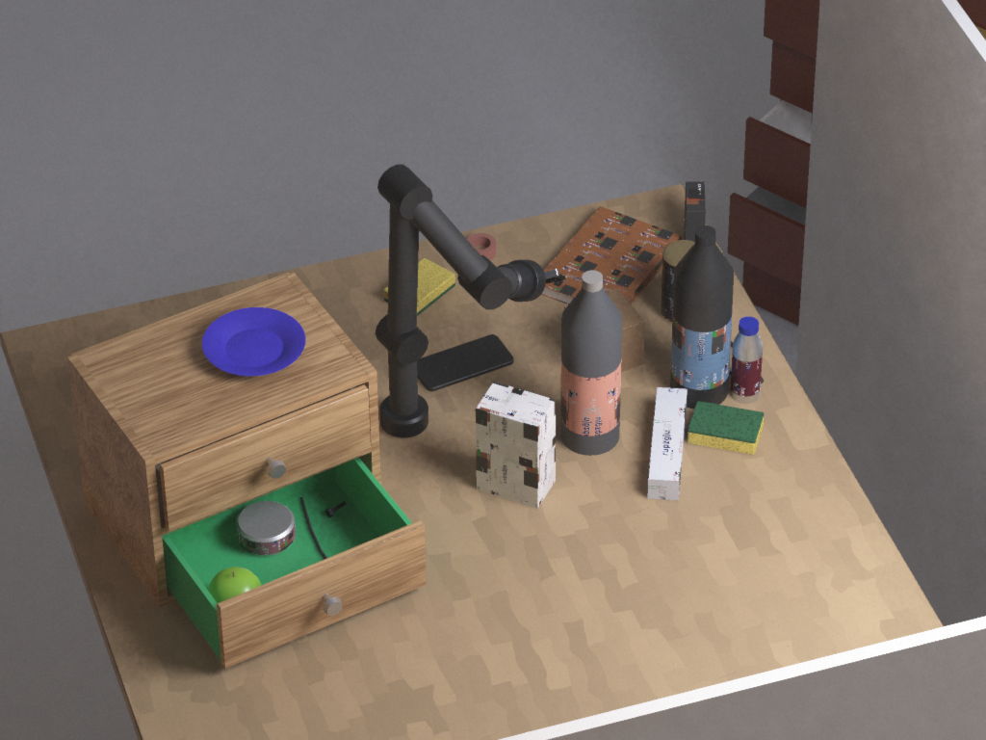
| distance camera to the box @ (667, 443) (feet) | 17 |
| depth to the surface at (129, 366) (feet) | 17 |
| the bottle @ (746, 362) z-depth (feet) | 18 |
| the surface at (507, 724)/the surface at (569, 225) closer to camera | surface at (507, 724) |
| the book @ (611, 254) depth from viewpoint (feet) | 19 |
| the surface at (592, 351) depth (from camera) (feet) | 17 |
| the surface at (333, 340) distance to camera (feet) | 17 |
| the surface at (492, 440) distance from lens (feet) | 17 |
